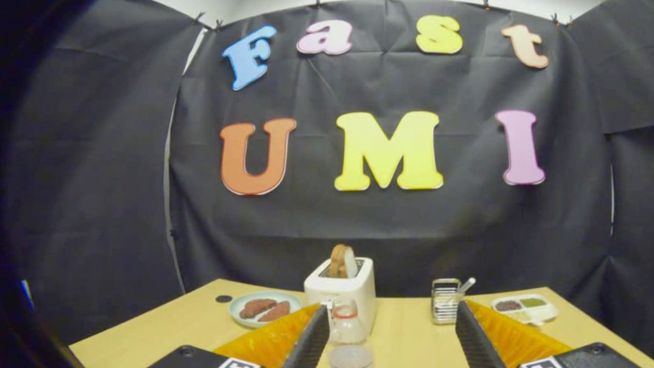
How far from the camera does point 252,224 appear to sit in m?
0.926

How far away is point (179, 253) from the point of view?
3.446 ft

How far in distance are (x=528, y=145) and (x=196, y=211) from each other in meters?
1.291

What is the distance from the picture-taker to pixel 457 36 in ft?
2.803

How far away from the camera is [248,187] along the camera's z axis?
3.164 ft

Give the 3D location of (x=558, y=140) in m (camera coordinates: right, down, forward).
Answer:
(0.790, -0.208, 0.662)

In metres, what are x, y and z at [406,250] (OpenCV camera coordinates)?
(0.237, 0.231, 0.753)

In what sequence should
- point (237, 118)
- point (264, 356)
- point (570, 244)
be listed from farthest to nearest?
point (237, 118)
point (570, 244)
point (264, 356)

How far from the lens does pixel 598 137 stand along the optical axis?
1.921ft

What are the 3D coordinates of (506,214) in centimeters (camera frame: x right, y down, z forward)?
(55.1, 10.2, 68.2)

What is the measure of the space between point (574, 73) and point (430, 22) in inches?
26.83

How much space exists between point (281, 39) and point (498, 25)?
0.998 metres

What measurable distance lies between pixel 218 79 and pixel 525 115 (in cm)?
133.2

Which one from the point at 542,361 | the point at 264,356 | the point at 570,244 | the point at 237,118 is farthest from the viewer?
the point at 237,118

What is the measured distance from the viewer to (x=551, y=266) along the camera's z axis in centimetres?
60.8

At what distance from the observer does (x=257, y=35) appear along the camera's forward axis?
1131mm

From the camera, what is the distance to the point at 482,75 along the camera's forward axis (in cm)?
79.8

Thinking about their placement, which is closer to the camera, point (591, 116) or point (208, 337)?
point (208, 337)

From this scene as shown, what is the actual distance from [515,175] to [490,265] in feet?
1.156

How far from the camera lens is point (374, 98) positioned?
904mm

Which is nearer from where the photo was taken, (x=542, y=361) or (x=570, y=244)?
(x=542, y=361)

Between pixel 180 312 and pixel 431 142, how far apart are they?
998mm
